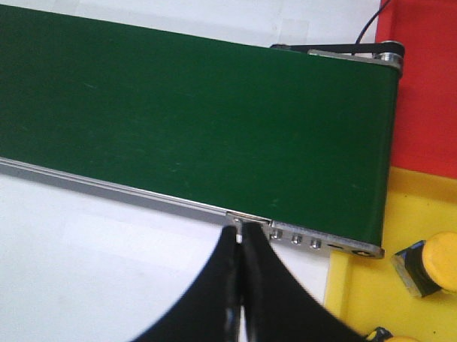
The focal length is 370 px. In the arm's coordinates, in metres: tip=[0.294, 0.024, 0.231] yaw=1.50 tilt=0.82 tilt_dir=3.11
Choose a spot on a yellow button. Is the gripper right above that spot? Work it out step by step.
Yellow button: at (452, 256)
Going straight down, the gripper lands at: (257, 297)
Offset right in the picture ≈ 0.128 m
Offset up in the picture ≈ 0.023 m
Picture right, in the arm's axes = (cos(yaw), sin(yaw)) = (cos(1.50), sin(1.50)) = (0.071, 0.997)
Picture up, in the arm's axes = (-sin(yaw), cos(yaw)) = (-0.997, 0.071)
Move = offset right × picture right + offset up × picture up = 0.128 × (0.071, 0.997) + 0.023 × (-0.997, 0.071) = (-0.014, 0.129) m
Goal = tip + move = (0.294, 0.024) + (-0.014, 0.129) = (0.280, 0.153) m
Length of the move = √((-0.014)² + 0.129²) = 0.130 m
Lined up (within 0.02 m)? 0.130 ≥ 0.02, so no
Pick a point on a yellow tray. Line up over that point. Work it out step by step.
Yellow tray: at (428, 205)
Going straight down, the gripper lands at: (257, 297)
Offset right in the picture ≈ 0.153 m
Offset up in the picture ≈ 0.080 m
Picture right, in the arm's axes = (cos(yaw), sin(yaw)) = (cos(1.50), sin(1.50)) = (0.071, 0.997)
Picture up, in the arm's axes = (-sin(yaw), cos(yaw)) = (-0.997, 0.071)
Move = offset right × picture right + offset up × picture up = 0.153 × (0.071, 0.997) + 0.080 × (-0.997, 0.071) = (-0.069, 0.158) m
Goal = tip + move = (0.294, 0.024) + (-0.069, 0.158) = (0.225, 0.182) m
Length of the move = √((-0.069)² + 0.158²) = 0.172 m
Lined up already (within 0.02 m)? 0.172 ≥ 0.02, so no
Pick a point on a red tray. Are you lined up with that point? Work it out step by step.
Red tray: at (437, 22)
Going straight down, the gripper lands at: (257, 297)
Offset right in the picture ≈ 0.204 m
Offset up in the picture ≈ 0.281 m
Picture right, in the arm's axes = (cos(yaw), sin(yaw)) = (cos(1.50), sin(1.50)) = (0.071, 0.997)
Picture up, in the arm's axes = (-sin(yaw), cos(yaw)) = (-0.997, 0.071)
Move = offset right × picture right + offset up × picture up = 0.204 × (0.071, 0.997) + 0.281 × (-0.997, 0.071) = (-0.266, 0.223) m
Goal = tip + move = (0.294, 0.024) + (-0.266, 0.223) = (0.028, 0.247) m
Length of the move = √((-0.266)² + 0.223²) = 0.347 m
Lined up (within 0.02 m)? 0.347 ≥ 0.02, so no
